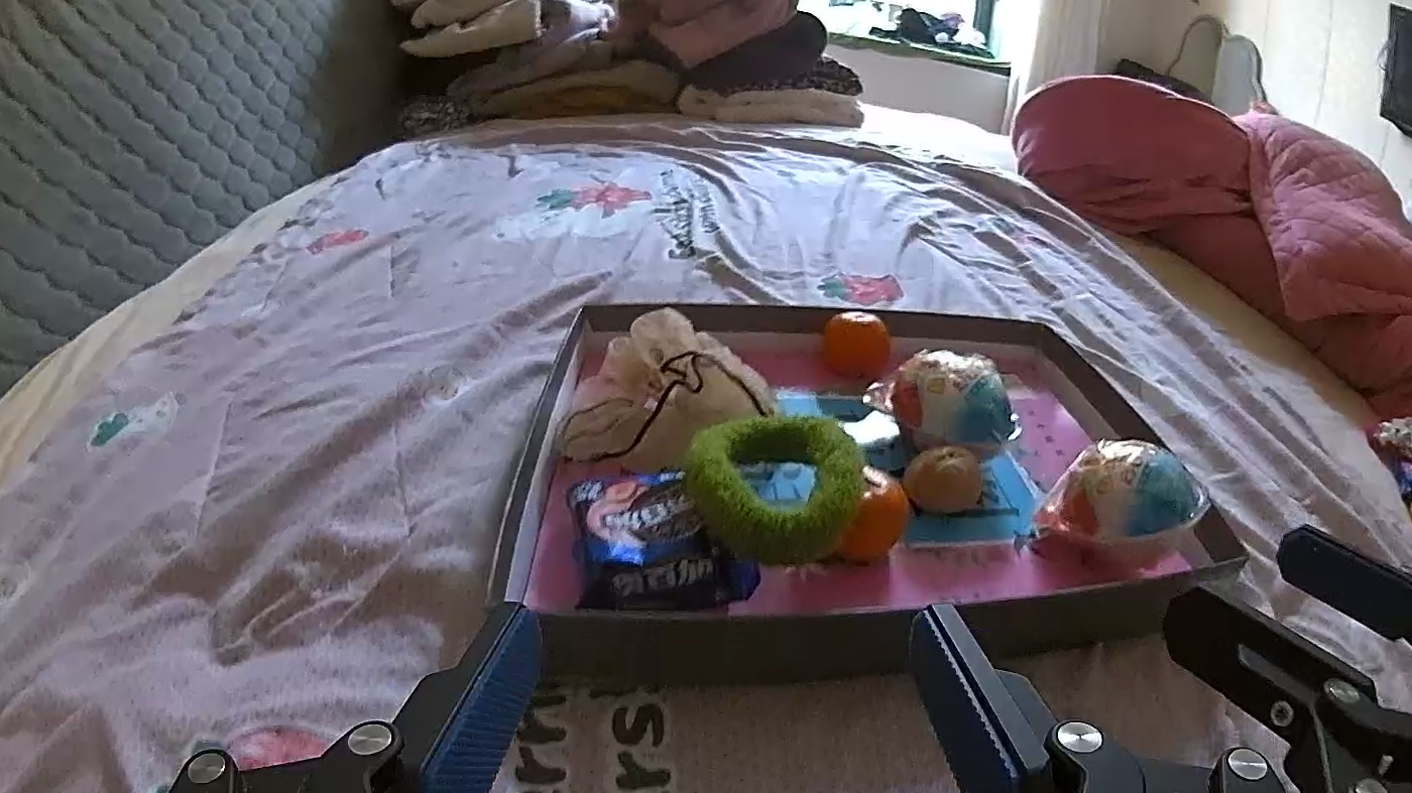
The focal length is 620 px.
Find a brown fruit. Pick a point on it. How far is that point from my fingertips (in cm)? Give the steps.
Where the fingertips would meet: at (730, 610), depth ≈ 13.1 cm
Brown fruit: at (940, 479), depth ≈ 24.5 cm
Ahead = object depth - fingertip depth = 24.5 - 13.1 = 11.4 cm
Right of the fingertips ≈ 8.6 cm
Down from the fingertips ≈ -2.2 cm
Total distance = sqrt(ahead^2 + right^2 + down^2) = sqrt(11.4^2 + 8.6^2 + (-2.2)^2) = 14.4 cm
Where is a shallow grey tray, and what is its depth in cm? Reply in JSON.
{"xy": [1074, 364], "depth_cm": 34.3}
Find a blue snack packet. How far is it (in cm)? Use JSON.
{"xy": [657, 538], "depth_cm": 20.4}
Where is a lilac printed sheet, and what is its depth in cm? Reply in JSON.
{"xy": [337, 383], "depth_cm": 31.0}
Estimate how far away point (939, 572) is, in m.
0.232
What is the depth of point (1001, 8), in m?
2.599
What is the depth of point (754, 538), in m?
0.188
